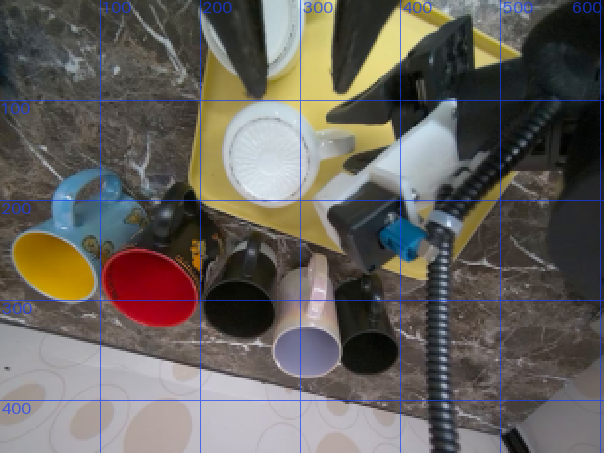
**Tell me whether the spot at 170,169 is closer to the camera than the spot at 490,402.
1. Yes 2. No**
1. Yes

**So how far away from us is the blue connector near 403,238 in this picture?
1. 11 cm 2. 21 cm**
1. 11 cm

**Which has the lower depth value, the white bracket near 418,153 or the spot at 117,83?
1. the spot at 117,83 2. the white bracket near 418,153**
2. the white bracket near 418,153

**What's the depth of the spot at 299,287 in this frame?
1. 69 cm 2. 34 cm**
2. 34 cm

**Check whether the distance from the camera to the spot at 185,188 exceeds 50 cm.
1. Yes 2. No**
2. No

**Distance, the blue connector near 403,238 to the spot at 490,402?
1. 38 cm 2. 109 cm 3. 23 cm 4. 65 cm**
4. 65 cm

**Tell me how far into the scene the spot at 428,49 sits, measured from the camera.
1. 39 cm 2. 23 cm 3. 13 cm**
3. 13 cm

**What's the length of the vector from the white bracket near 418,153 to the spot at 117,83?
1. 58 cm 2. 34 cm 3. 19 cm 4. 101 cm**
2. 34 cm

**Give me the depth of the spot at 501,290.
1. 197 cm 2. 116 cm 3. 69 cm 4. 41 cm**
4. 41 cm

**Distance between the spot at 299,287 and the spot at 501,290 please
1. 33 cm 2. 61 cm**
1. 33 cm

